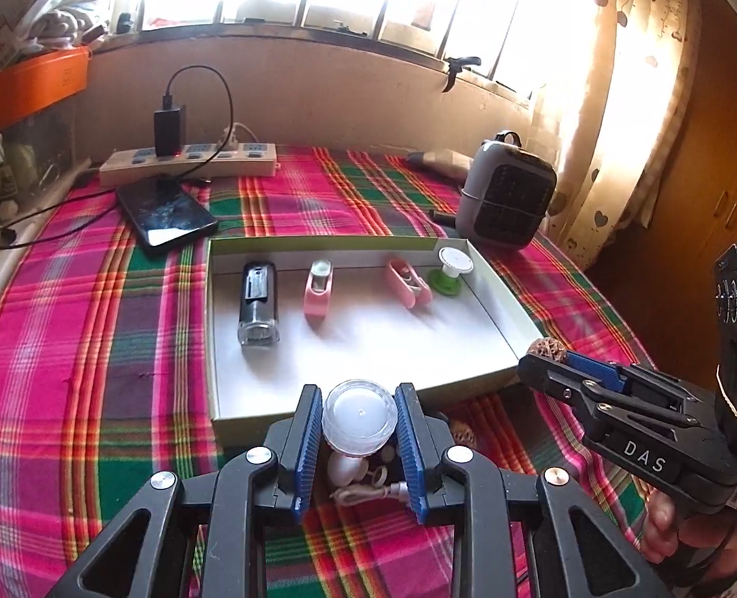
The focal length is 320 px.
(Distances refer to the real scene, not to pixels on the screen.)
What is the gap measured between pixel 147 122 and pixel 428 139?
0.541m

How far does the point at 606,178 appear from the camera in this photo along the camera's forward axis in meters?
0.698

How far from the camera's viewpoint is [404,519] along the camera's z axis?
5.74 inches

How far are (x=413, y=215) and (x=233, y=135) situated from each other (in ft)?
0.901

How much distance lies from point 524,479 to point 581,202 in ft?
3.233

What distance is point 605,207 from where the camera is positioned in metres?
0.747

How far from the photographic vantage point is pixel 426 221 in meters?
0.397

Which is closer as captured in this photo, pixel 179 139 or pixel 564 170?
pixel 179 139

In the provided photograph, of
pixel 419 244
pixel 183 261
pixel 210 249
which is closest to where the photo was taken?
pixel 210 249

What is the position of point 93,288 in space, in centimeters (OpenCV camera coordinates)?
(-22.6, -1.1, 19.4)

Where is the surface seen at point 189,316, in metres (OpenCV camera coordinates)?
(-0.129, 0.012, 0.207)

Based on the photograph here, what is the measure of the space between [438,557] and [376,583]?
3.8cm

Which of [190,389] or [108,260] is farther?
[108,260]

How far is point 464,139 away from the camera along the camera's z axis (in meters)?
0.630

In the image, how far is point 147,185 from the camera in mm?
302

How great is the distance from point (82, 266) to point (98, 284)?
1.54 inches

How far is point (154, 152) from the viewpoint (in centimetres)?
34.3

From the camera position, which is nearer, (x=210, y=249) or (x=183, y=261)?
(x=210, y=249)

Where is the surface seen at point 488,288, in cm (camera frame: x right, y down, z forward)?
(11.2, -1.1, 28.9)

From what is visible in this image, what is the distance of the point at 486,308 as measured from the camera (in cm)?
29.3

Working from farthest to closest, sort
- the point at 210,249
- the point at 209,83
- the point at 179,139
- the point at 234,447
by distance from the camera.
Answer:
the point at 209,83 → the point at 179,139 → the point at 210,249 → the point at 234,447

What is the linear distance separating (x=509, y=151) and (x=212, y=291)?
0.330 metres

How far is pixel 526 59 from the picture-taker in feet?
1.737
